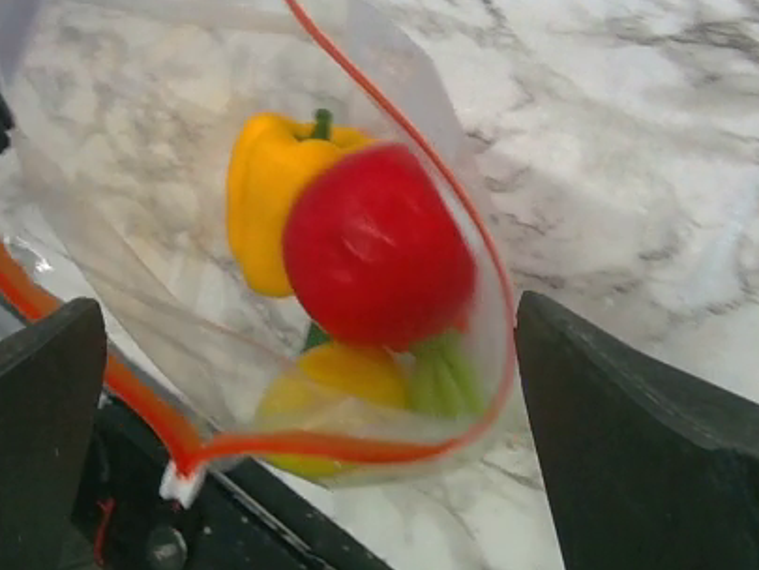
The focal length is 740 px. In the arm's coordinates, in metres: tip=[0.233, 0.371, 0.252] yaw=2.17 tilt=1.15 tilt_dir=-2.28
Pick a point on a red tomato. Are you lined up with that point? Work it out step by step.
Red tomato: at (377, 255)
Going straight down, the gripper lands at: (580, 346)
Offset right in the image ≈ -0.031 m
Offset up in the image ≈ 0.027 m
Image right, in the arm's axes = (cos(yaw), sin(yaw)) = (cos(2.17), sin(2.17)) = (-0.564, 0.826)
Image up, in the arm's axes = (-sin(yaw), cos(yaw)) = (-0.826, -0.564)
Move = offset right × image right + offset up × image up = -0.031 × (-0.564, 0.826) + 0.027 × (-0.826, -0.564) = (-0.005, -0.041) m
Goal = tip + move = (0.233, 0.371) + (-0.005, -0.041) = (0.228, 0.330) m
Length of the move = √((-0.005)² + (-0.041)²) = 0.041 m
Lined up (within 0.02 m)? 0.041 ≥ 0.02, so no
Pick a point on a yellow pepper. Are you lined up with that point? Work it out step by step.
Yellow pepper: at (282, 152)
Going straight down, the gripper lands at: (580, 346)
Offset right in the image ≈ -0.099 m
Offset up in the image ≈ 0.084 m
Image right, in the arm's axes = (cos(yaw), sin(yaw)) = (cos(2.17), sin(2.17)) = (-0.564, 0.826)
Image up, in the arm's axes = (-sin(yaw), cos(yaw)) = (-0.826, -0.564)
Move = offset right × image right + offset up × image up = -0.099 × (-0.564, 0.826) + 0.084 × (-0.826, -0.564) = (-0.014, -0.129) m
Goal = tip + move = (0.233, 0.371) + (-0.014, -0.129) = (0.219, 0.242) m
Length of the move = √((-0.014)² + (-0.129)²) = 0.130 m
Lined up (within 0.02 m)? 0.130 ≥ 0.02, so no
